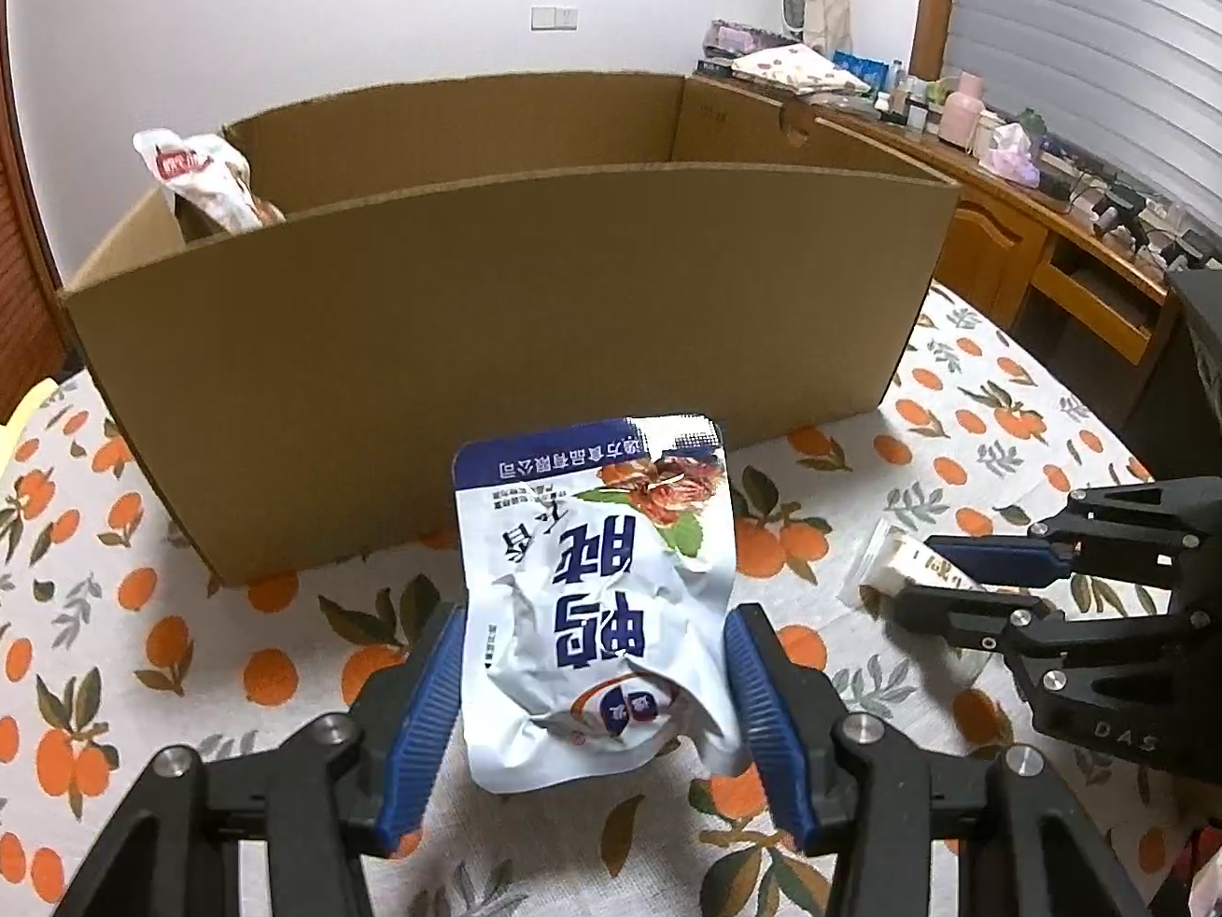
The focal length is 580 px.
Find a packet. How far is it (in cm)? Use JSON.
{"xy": [599, 555], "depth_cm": 12.1}
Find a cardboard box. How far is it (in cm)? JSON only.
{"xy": [491, 255], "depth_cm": 13.1}
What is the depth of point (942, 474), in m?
0.237
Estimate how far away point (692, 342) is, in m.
0.181
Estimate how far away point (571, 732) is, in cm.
10.4
